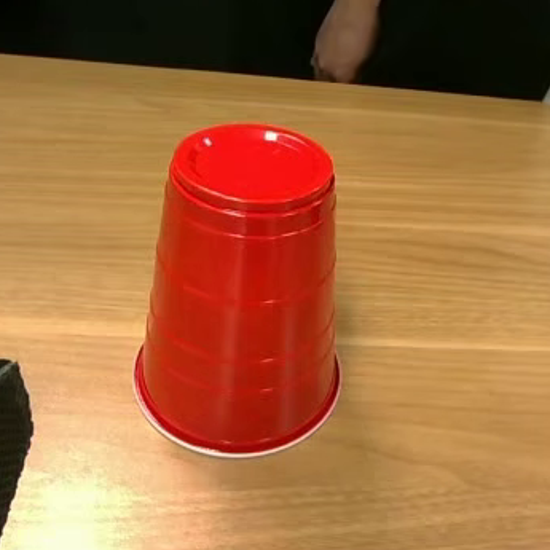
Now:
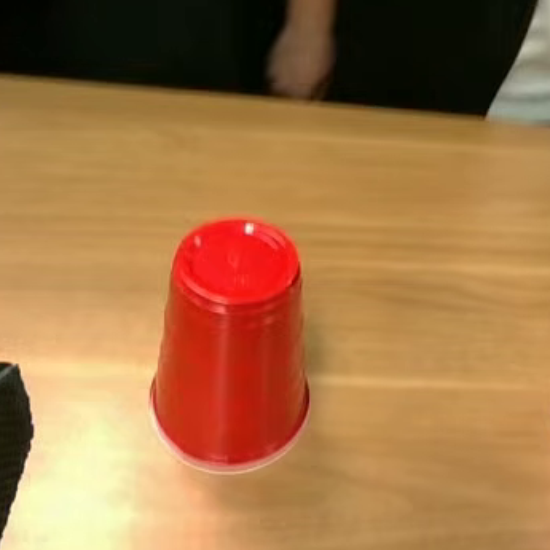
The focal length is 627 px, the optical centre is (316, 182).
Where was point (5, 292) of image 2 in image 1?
out of view
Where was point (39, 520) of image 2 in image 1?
out of view
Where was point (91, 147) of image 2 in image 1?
[68, 113]
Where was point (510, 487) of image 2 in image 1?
out of view
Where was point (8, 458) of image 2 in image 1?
on the gripper
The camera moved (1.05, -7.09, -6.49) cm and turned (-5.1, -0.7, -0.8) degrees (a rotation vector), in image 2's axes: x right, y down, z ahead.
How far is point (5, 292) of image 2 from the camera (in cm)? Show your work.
Match in image 1: out of view, so can't triangulate
Depth ≈ 41.4 cm
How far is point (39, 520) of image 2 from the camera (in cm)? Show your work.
Match in image 1: out of view, so can't triangulate
Depth ≈ 30.1 cm
